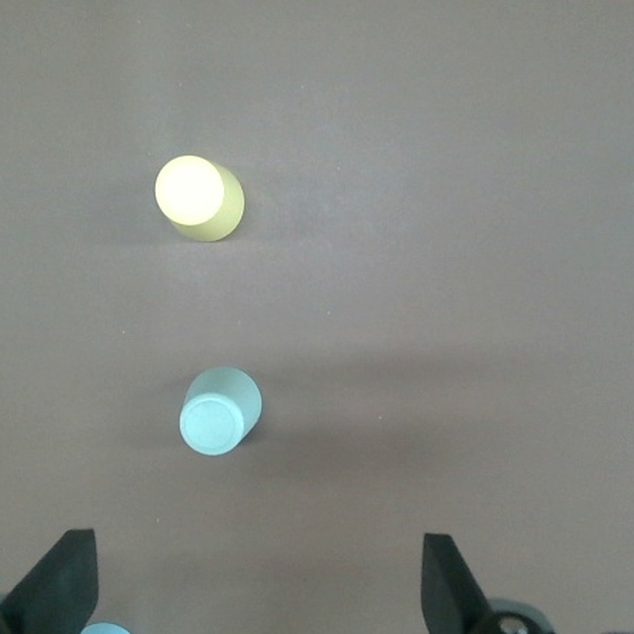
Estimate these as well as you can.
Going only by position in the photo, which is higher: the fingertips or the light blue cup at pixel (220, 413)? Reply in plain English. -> In the photo, the light blue cup at pixel (220, 413) appears higher than the fingertips.
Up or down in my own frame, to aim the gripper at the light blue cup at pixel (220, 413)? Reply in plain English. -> For pointing at the light blue cup at pixel (220, 413), the required vertical shift in the gripper frame is down.
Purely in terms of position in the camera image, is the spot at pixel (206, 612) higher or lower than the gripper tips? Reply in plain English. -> The spot at pixel (206, 612) is lower in the camera image.
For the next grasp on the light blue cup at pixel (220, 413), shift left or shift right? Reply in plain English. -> The light blue cup at pixel (220, 413) lies to the gripper's left.
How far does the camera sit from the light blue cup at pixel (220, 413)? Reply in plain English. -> In this image, the depth of the light blue cup at pixel (220, 413) is roughly 48 cm.
